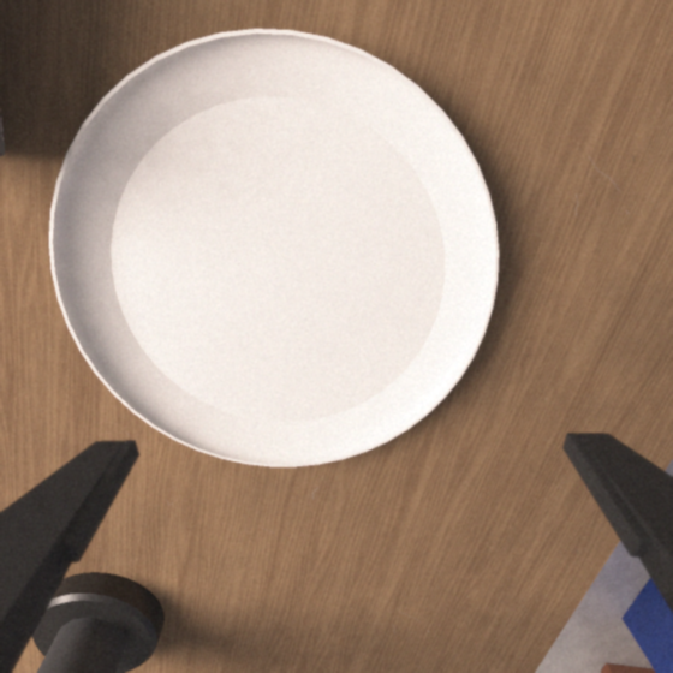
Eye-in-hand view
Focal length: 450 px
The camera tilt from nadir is 23°.
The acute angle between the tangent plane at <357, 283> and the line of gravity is 90°.
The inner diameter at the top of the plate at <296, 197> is 22.4 centimetres.
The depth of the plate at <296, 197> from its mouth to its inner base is 1.3 centimetres.
